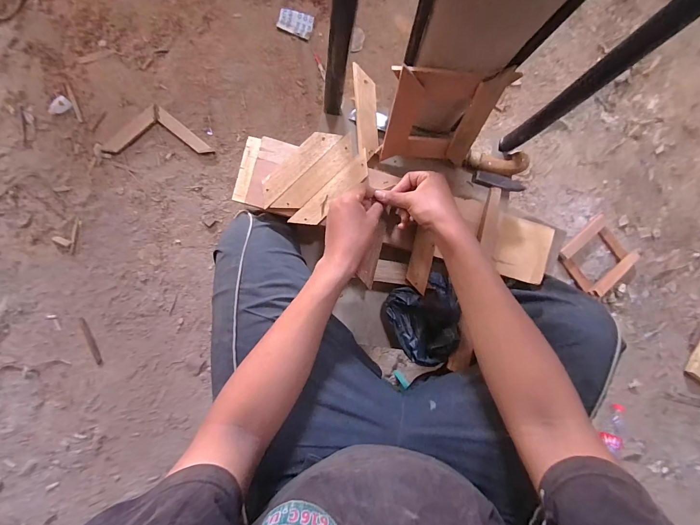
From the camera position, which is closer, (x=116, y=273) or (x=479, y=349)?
(x=479, y=349)

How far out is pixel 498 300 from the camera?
0.38m

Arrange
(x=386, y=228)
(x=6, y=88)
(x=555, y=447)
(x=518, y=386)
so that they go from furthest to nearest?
(x=6, y=88)
(x=386, y=228)
(x=518, y=386)
(x=555, y=447)

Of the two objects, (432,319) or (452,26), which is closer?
(452,26)

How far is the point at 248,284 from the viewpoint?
0.44 m

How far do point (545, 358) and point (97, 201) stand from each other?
3.673ft

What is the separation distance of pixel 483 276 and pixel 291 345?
0.25 m

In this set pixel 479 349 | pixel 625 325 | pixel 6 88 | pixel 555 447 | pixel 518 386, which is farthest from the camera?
pixel 625 325

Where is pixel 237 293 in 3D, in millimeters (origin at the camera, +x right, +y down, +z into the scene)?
(-158, 43, 444)

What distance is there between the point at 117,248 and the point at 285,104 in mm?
647

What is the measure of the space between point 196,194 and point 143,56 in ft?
1.37

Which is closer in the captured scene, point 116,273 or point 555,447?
point 555,447

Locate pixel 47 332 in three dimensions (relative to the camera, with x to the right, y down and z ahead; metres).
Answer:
(-0.842, 0.195, 0.877)

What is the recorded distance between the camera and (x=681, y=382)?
1.11 meters

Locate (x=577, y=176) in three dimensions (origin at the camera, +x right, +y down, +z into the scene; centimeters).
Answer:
(80.1, -30.4, 110.9)

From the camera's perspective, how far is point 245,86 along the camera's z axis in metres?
0.94

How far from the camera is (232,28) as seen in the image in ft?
3.04

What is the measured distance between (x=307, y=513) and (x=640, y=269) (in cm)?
139.6

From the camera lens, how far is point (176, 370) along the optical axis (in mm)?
930

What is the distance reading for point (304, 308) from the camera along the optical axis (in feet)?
1.31

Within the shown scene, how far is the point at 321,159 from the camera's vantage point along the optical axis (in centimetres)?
50.1

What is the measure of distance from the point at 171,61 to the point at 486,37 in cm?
92.0

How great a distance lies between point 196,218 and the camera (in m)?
0.92
